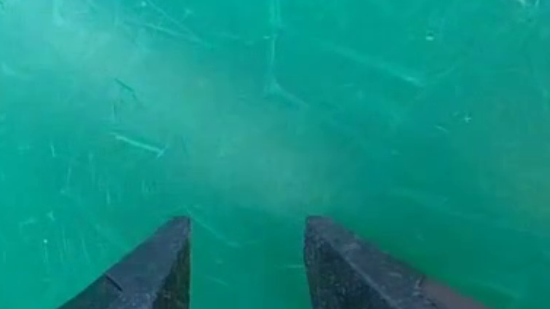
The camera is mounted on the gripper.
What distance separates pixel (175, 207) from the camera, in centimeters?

Depth: 13 cm.

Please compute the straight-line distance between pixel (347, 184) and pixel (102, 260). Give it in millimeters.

Close to 76 mm.

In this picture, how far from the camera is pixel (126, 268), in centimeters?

About 8 cm.

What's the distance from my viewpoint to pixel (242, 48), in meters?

Close to 0.13 m.

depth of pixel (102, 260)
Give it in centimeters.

The camera is 14 cm from pixel (102, 260).

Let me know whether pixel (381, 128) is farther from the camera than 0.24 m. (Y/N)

N

